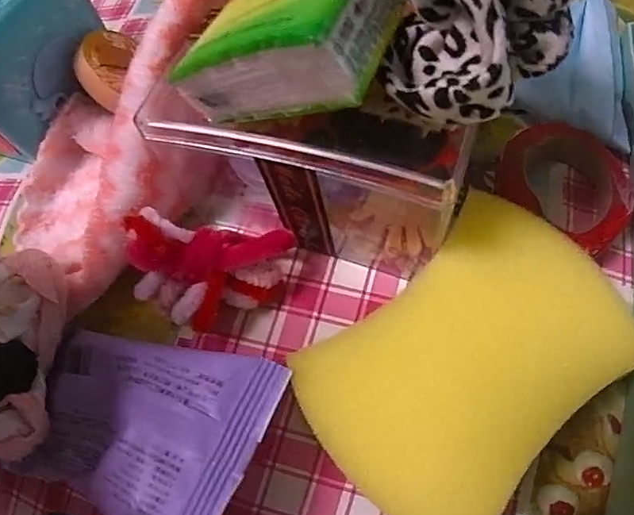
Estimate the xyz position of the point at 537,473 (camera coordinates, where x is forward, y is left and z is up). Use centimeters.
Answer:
(13.6, -7.4, -6.6)

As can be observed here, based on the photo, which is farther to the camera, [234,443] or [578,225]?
[578,225]

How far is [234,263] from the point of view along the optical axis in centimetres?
15.8

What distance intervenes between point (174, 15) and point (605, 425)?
20.0cm

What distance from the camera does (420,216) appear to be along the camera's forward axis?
0.425ft

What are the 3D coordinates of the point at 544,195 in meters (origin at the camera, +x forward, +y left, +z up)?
(0.180, -0.090, 0.029)

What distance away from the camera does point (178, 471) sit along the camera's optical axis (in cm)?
12.8

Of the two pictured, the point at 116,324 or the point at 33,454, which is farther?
the point at 116,324

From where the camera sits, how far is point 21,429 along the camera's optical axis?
5.28 inches

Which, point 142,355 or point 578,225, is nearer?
point 142,355

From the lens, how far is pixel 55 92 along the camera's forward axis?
0.191 metres

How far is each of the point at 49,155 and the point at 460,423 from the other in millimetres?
199

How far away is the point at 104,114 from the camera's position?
0.198 meters

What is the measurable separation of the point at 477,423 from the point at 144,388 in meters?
0.102

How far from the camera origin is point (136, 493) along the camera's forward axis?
12.8cm

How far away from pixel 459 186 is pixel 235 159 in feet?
0.223

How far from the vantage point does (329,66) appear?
93 mm

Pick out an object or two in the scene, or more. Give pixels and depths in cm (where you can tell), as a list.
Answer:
- yellow sponge (465, 363): 12.1 cm
- green tissue pack (297, 21): 9.1 cm
- leopard-print scrunchie (473, 28): 9.5 cm
- purple sachet (170, 418): 13.7 cm
- clear box (315, 148)
